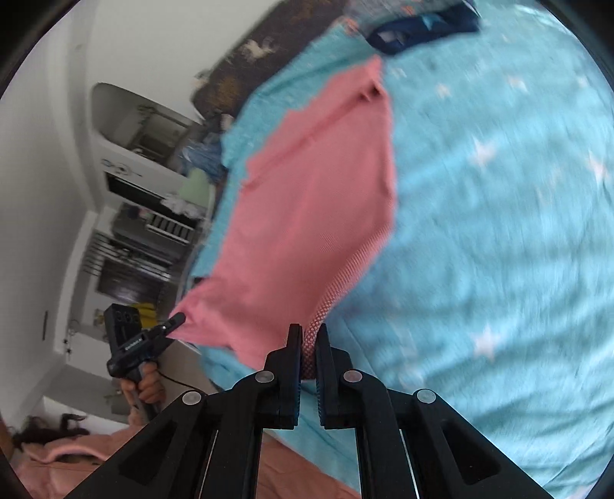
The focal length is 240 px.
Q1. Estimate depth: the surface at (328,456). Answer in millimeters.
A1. 136

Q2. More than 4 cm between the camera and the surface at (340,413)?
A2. yes

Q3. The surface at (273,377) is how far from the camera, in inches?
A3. 3.1

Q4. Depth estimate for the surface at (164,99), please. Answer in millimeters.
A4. 1327

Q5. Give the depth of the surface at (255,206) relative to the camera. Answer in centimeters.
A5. 40.4

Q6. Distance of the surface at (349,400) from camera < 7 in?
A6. yes

